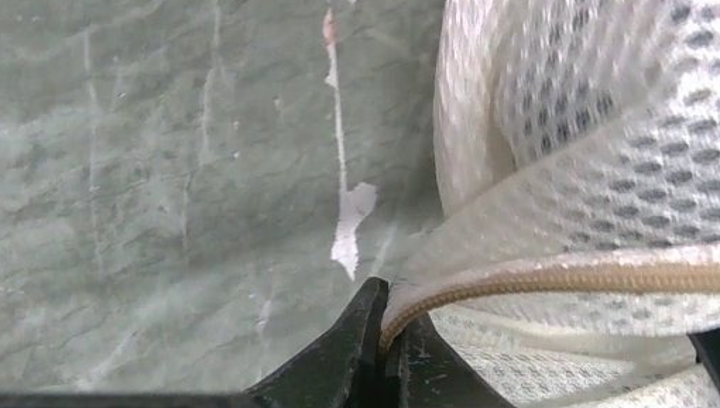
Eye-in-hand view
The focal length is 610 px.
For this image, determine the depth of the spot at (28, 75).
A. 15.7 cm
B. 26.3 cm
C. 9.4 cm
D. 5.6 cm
A. 15.7 cm

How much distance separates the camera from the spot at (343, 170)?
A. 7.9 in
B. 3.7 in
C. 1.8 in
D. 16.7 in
A. 7.9 in

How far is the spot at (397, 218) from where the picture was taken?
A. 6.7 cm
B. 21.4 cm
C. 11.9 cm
B. 21.4 cm

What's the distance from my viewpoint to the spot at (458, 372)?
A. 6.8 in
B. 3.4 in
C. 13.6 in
B. 3.4 in

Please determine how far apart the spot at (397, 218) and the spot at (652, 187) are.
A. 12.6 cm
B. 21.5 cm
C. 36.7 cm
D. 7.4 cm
A. 12.6 cm

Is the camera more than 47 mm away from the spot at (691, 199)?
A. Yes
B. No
A. Yes

